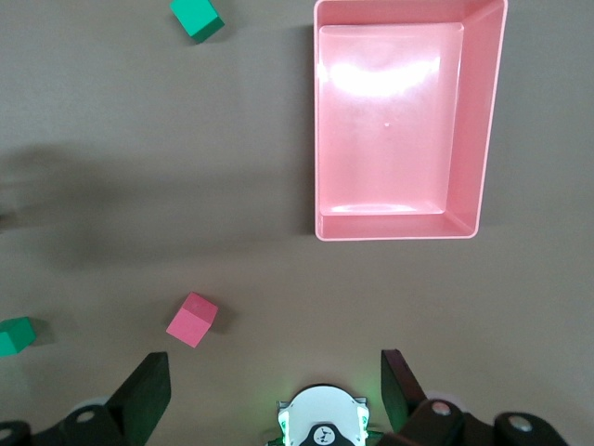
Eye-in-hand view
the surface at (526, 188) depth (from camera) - 60.8 cm.
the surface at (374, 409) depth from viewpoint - 75.6 cm.
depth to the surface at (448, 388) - 73.7 cm.
